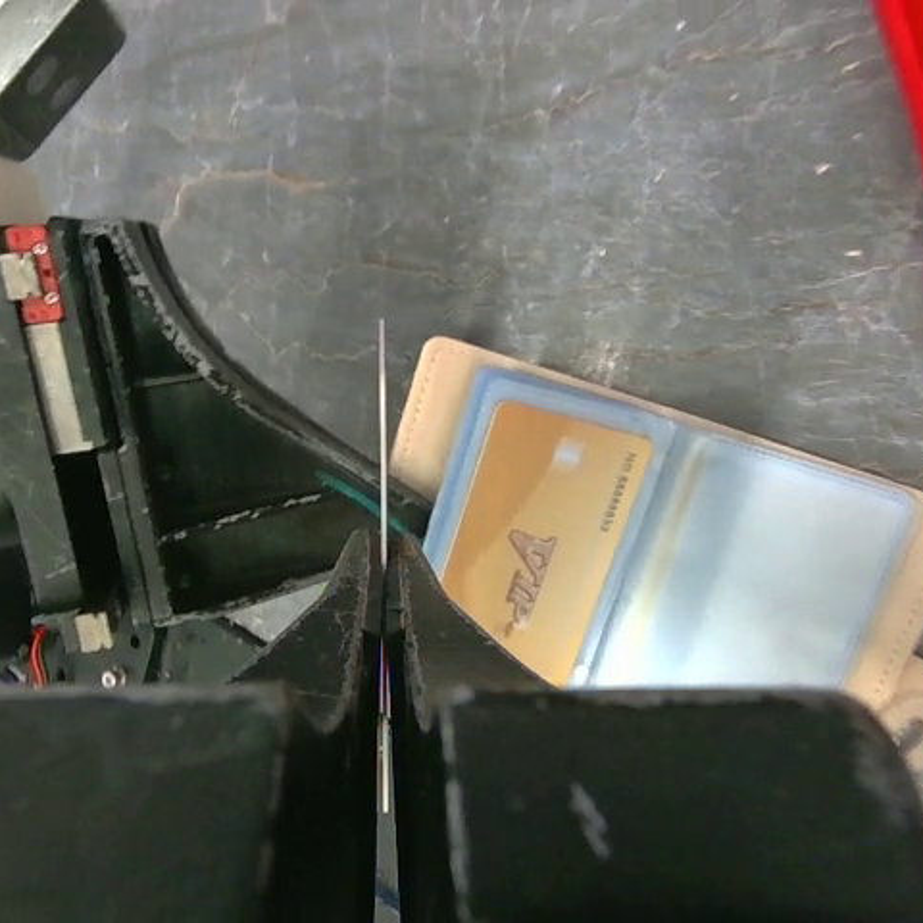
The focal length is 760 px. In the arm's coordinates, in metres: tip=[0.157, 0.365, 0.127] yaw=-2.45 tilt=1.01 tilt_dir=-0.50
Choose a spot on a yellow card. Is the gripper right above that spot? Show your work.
Yellow card: pixel (558, 479)
Where the gripper would land: (513, 531)
Gap right in the image ≈ 0.011 m
Gap up in the image ≈ 0.014 m
Image right, in the arm's axes = (cos(yaw), sin(yaw)) = (cos(-2.45), sin(-2.45)) = (-0.770, -0.638)
Image up, in the arm's axes = (-sin(yaw), cos(yaw)) = (0.638, -0.770)
Move = gap right × image right + gap up × image up = 0.011 × (-0.770, -0.638) + 0.014 × (0.638, -0.770) = (0.000, -0.018) m
Goal = tip + move = (0.157, 0.365) + (0.000, -0.018) = (0.157, 0.347) m
Length of the move = √(0.000² + (-0.018)²) = 0.018 m
Lined up (within 0.02 m)? 0.018 < 0.02, so yes
